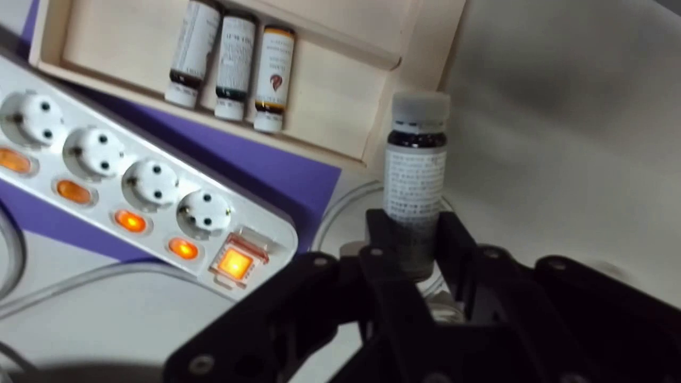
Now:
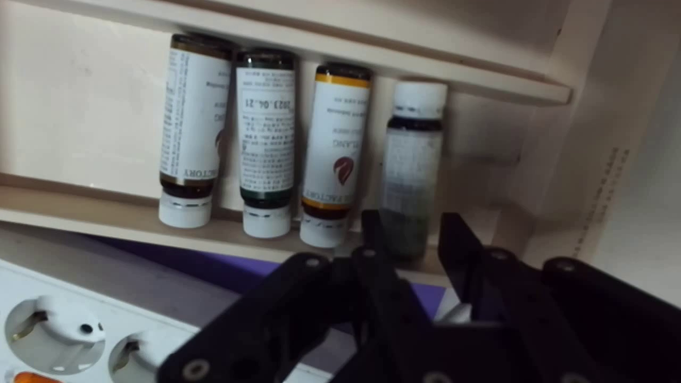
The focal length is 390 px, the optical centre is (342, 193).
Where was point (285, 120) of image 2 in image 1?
[247, 50]
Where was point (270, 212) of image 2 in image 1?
[231, 102]
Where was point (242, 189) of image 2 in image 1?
[217, 87]
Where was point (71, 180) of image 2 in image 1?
[110, 72]
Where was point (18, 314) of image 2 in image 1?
[71, 138]
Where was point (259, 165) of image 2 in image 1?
[229, 72]
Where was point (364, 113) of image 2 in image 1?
[289, 51]
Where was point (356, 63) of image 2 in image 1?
[286, 25]
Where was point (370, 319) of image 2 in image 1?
on the gripper
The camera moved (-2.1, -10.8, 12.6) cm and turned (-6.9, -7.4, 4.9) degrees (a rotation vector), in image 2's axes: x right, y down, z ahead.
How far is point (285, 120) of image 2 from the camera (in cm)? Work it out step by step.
Match in image 1: (247, 50)
Lens distortion: small
With the camera's turn undone = (247, 50) rotated by (6.9, 7.4, -4.9) degrees = (281, 5)
Disparity in y = 5 - 120 = -115 px
Pixels from centre = 5 - 193 = -188 px
Depth = (focal length × move down - pixels from centre × move ahead) / disparity = (390 × (-10.8) - (-188) × 12.6) / (-115) = (-4212 - (-2368.8)) / (-115) = -1843.2 / (-115) = 16.0 cm
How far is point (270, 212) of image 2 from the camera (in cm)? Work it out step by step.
Match in image 1: (231, 102)
Lens distortion: small
With the camera's turn undone = (231, 102) rotated by (6.9, 7.4, -4.9) degrees = (272, 62)
Disparity in y = 62 - 212 = -150 px
Pixels from centre = 62 - 193 = -131 px
Depth = (focal length × move down - pixels from centre × move ahead) / disparity = (390 × (-10.8) - (-131) × 12.6) / (-150) = (-4212 - (-1650.6)) / (-150) = -2561.4 / (-150) = 17.1 cm
